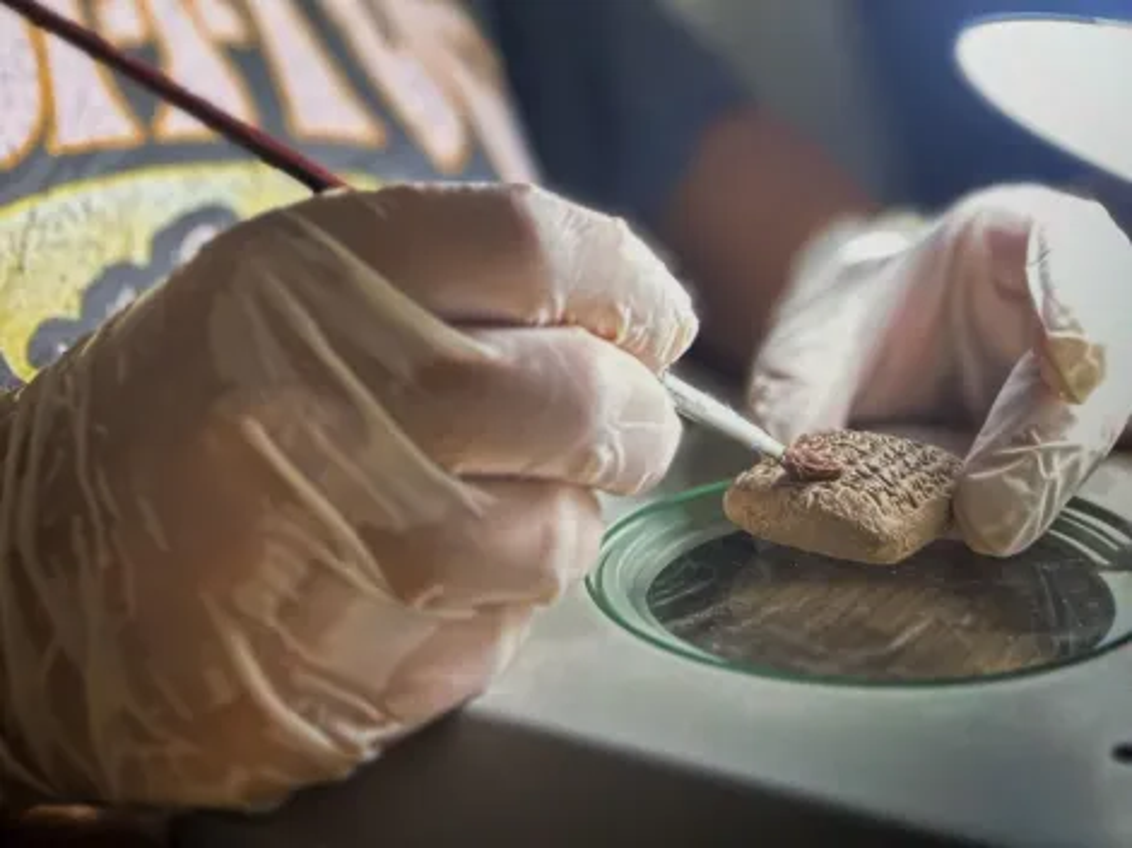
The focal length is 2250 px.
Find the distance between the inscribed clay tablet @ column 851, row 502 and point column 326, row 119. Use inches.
Roughly 7.2 inches
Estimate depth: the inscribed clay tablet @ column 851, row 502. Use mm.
Roughly 387 millimeters
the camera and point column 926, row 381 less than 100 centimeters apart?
Yes
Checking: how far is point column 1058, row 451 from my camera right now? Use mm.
Roughly 396 millimeters
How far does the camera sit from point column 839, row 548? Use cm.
Roughly 39.0 centimeters
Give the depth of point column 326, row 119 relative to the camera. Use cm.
Roughly 51.3 centimeters
